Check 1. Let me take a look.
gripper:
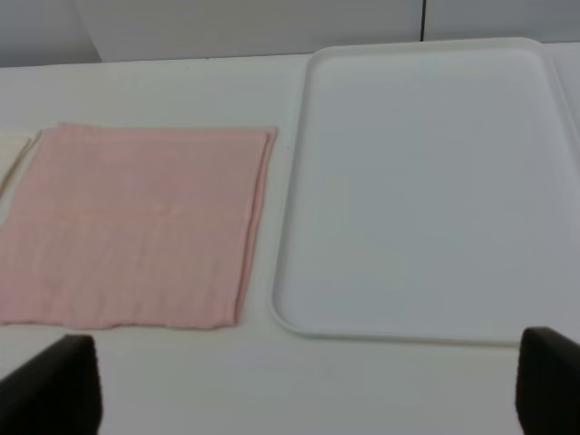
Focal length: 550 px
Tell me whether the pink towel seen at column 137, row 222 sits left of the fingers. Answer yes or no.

yes

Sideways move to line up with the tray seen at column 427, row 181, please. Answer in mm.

Should be 136 millimeters right.

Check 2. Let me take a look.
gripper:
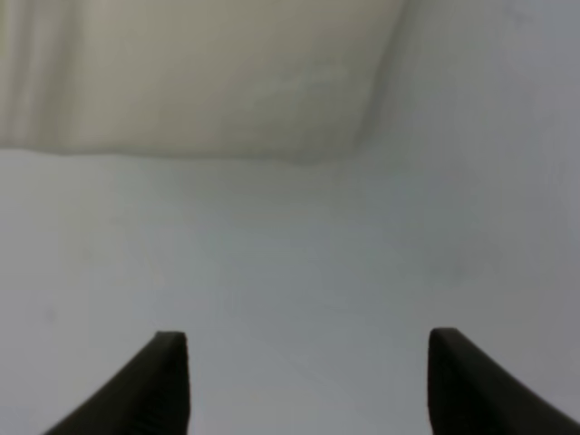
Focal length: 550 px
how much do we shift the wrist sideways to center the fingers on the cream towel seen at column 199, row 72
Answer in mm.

31 millimeters left.

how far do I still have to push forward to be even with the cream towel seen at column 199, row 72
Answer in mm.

Approx. 95 millimeters.

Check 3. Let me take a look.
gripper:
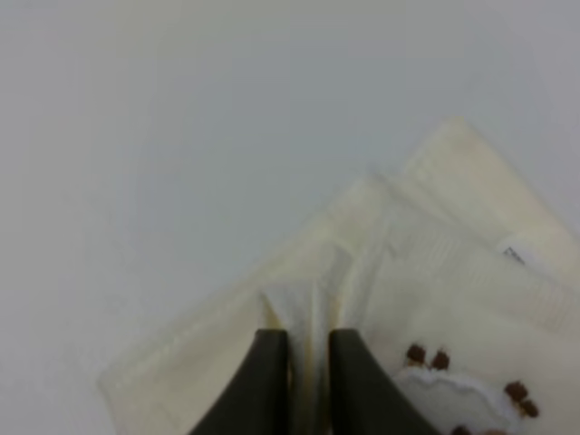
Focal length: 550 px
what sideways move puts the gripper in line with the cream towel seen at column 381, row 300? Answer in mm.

Around 25 millimeters right.

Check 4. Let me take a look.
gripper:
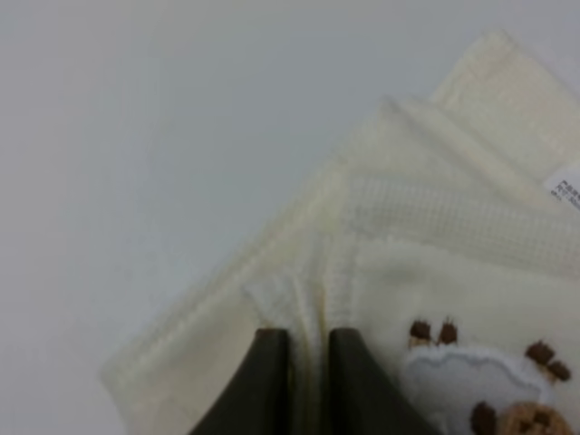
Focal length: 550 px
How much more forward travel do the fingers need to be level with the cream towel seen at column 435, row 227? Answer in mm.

27 millimeters more.

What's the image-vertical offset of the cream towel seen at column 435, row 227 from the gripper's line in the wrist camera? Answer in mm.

Go 18 millimeters up.

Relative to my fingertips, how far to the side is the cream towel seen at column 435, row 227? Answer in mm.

Just about 34 millimeters right.

